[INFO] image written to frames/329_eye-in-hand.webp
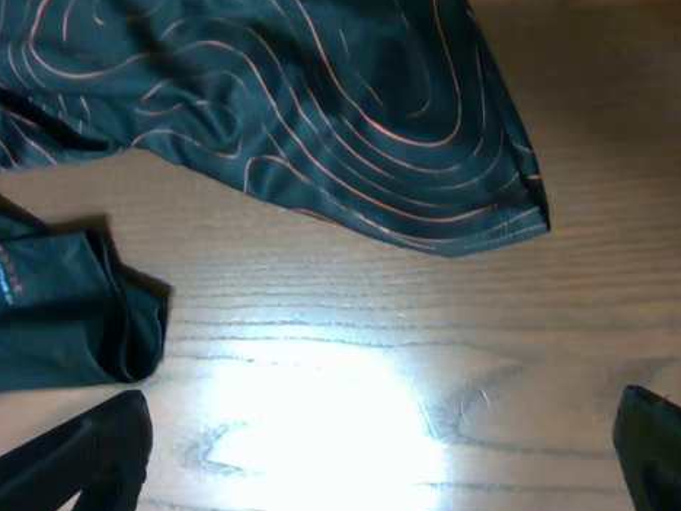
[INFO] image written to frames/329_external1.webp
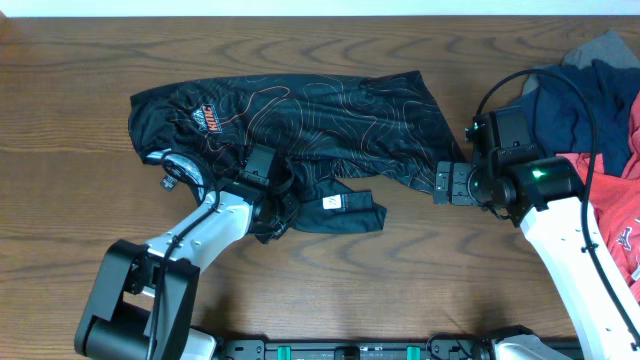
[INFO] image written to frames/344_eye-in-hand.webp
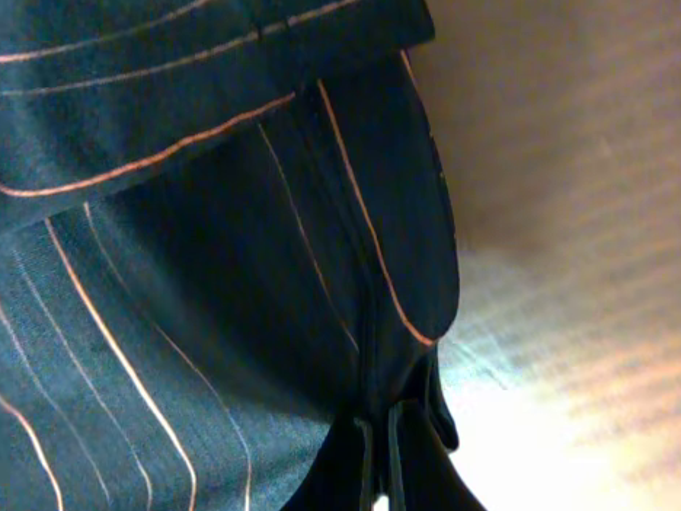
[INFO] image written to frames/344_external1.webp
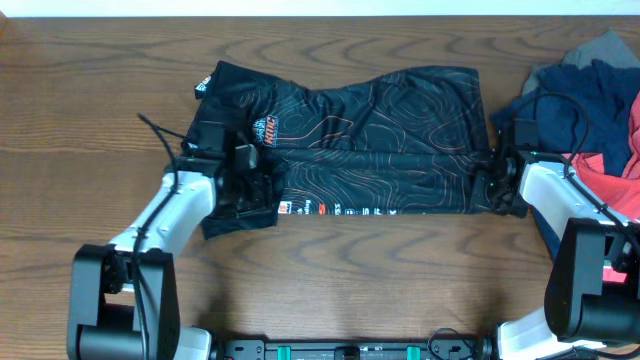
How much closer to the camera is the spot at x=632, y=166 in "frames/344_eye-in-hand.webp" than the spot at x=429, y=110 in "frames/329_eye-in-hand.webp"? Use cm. 15.0 centimetres
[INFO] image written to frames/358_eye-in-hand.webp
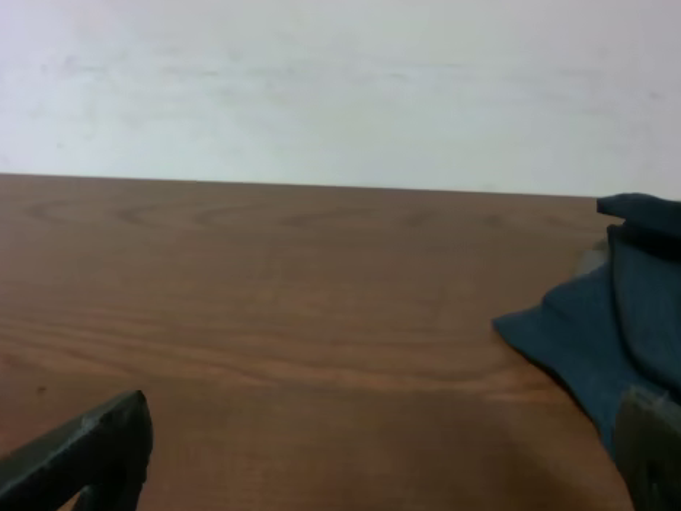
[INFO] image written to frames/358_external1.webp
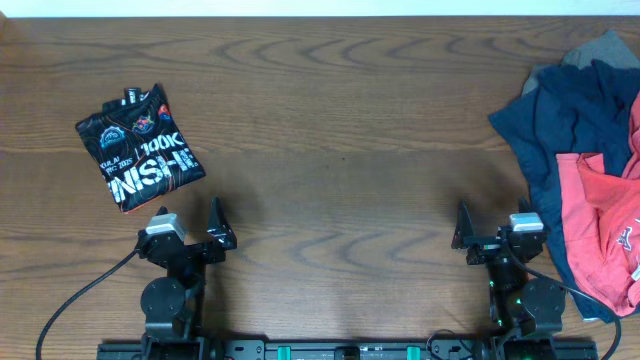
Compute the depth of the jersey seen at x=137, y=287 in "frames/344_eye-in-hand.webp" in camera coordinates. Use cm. 9.1 centimetres
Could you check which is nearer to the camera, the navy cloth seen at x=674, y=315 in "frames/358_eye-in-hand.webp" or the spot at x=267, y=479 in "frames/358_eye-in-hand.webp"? the spot at x=267, y=479 in "frames/358_eye-in-hand.webp"
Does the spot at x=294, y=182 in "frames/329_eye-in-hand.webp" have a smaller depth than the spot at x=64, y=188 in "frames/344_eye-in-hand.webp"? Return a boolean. false
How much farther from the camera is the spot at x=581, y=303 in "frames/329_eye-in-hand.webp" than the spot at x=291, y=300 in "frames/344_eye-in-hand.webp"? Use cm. 14.6 centimetres
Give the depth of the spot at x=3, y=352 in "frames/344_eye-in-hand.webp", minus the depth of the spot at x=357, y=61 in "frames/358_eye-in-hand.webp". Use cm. -42.7 centimetres
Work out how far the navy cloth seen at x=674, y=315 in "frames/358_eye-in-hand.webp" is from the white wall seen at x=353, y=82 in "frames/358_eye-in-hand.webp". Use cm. 39.7 centimetres
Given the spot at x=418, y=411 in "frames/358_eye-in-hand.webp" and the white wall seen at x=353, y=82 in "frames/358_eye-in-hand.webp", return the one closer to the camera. the spot at x=418, y=411 in "frames/358_eye-in-hand.webp"
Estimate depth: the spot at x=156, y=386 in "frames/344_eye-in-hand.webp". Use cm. 9.9 centimetres
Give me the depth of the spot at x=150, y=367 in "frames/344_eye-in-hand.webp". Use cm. 9.8 centimetres
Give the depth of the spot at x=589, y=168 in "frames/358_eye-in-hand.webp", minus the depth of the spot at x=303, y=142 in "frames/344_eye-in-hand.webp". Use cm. 47.0 centimetres
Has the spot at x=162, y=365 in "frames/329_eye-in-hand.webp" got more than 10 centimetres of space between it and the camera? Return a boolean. true
